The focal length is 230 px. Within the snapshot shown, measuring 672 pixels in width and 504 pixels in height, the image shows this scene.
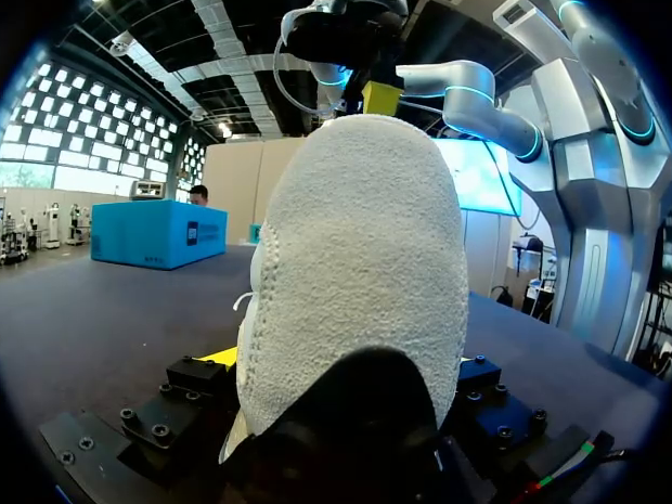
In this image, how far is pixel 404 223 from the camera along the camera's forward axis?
62 mm

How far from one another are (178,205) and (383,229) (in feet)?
1.567

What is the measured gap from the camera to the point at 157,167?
4351 millimetres

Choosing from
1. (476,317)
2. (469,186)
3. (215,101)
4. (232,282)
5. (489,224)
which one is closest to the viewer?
(476,317)

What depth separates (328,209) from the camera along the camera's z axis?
62 millimetres

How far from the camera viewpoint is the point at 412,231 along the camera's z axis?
62 mm

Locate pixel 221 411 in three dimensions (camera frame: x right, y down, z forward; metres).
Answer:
(-0.044, 0.061, 0.064)

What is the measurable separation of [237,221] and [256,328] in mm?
2540

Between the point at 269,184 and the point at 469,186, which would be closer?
the point at 469,186

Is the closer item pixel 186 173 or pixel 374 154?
pixel 374 154

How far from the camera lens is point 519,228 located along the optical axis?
7.367 feet

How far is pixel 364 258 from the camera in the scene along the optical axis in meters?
0.059

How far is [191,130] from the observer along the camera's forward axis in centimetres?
475.6

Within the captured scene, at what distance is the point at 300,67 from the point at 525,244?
504.9 centimetres

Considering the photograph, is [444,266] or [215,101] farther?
[215,101]

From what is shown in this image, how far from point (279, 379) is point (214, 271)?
43.1 cm

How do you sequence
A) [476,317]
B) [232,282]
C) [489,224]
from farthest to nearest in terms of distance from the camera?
[489,224] > [232,282] > [476,317]

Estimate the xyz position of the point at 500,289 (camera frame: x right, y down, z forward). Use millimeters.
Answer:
(2052, 454, 2302)

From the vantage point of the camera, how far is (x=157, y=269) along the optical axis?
363 mm

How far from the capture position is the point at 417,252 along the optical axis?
61mm

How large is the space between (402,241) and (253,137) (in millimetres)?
6802

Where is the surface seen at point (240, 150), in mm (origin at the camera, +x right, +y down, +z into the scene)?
(-1100, -1182, 2294)

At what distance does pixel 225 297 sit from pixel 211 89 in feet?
20.581
